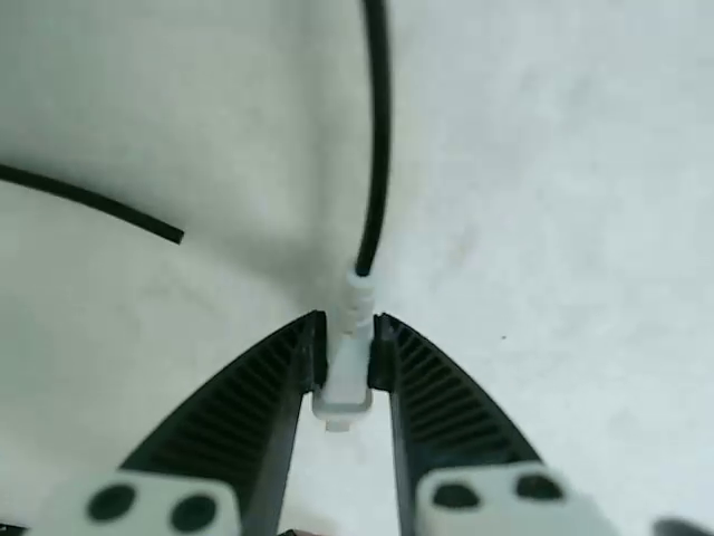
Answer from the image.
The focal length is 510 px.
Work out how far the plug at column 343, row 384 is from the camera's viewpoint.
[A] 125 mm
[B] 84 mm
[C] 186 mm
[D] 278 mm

[A]

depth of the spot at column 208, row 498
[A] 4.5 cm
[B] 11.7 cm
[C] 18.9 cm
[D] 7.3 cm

[D]

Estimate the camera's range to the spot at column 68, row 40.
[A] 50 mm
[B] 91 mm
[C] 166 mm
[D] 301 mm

[B]

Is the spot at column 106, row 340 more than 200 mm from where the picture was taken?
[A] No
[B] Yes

[A]

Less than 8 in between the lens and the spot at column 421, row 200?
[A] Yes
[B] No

[A]

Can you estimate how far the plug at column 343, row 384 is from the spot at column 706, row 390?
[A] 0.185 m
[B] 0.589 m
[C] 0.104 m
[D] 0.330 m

[C]

